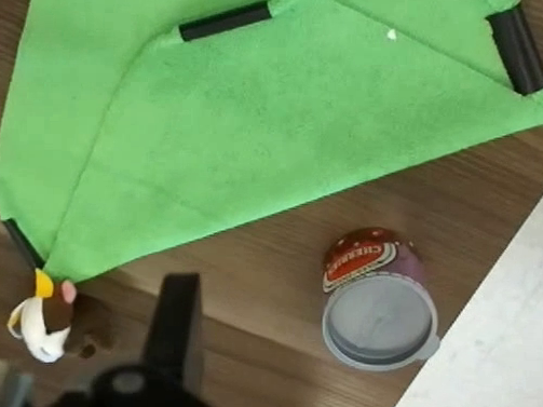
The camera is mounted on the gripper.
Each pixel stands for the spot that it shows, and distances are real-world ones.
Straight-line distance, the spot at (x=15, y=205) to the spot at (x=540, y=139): 0.310 m.
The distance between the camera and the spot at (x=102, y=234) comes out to 0.483 m.
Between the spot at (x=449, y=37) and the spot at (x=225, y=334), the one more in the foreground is the spot at (x=449, y=37).
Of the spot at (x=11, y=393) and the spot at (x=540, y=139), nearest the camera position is the spot at (x=11, y=393).
